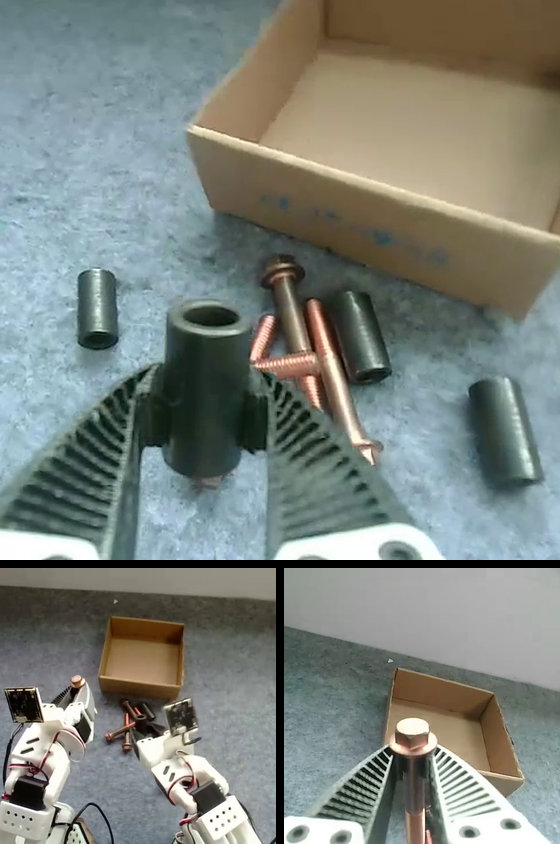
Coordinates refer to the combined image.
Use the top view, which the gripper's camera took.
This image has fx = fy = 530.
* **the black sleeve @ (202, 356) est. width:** 0.017 m
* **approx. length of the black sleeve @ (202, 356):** 0.039 m
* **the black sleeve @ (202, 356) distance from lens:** 0.105 m
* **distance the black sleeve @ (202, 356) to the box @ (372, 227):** 0.127 m
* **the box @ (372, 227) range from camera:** 0.210 m
